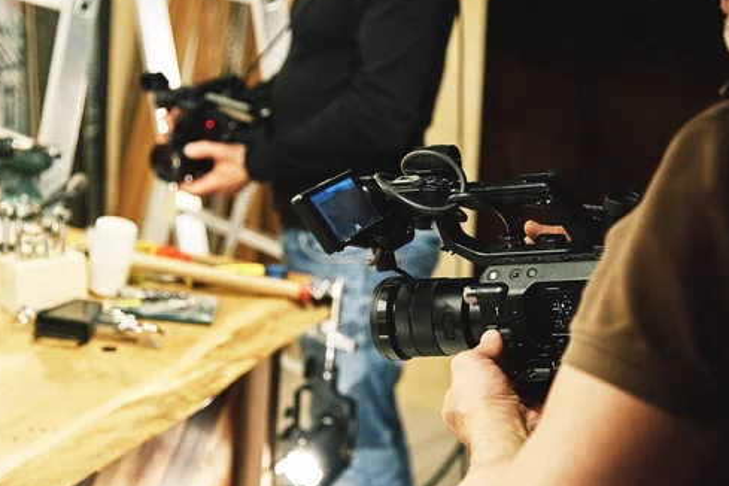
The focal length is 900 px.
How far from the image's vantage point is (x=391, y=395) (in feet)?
6.05

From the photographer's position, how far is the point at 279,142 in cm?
177

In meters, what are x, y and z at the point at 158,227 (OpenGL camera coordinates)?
(-0.63, 0.05, -2.73)

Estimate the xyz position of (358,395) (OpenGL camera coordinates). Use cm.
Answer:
(-1, -31, -180)

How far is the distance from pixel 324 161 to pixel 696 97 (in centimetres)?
122

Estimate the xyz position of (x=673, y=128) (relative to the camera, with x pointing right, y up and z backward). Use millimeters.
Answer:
(862, 318, -2525)

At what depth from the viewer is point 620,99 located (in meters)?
2.60

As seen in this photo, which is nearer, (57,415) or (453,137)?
(57,415)

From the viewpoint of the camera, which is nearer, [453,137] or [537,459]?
[537,459]

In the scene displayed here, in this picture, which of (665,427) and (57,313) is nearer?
(665,427)

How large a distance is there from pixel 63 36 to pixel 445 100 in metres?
1.23

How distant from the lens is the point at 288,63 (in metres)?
1.83

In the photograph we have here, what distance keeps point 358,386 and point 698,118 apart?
1312 mm

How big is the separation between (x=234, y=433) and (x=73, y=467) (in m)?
0.62

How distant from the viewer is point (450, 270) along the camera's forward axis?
119 inches

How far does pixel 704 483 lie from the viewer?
61cm

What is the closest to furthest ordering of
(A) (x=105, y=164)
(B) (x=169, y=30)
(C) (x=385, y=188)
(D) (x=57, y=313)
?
(C) (x=385, y=188) < (D) (x=57, y=313) < (B) (x=169, y=30) < (A) (x=105, y=164)

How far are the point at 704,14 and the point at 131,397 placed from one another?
1744mm

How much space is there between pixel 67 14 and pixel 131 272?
123 cm

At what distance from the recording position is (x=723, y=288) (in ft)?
1.71

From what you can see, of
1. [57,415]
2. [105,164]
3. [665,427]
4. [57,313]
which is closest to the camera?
[665,427]

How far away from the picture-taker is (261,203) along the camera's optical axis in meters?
3.40

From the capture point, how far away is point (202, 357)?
4.24 feet
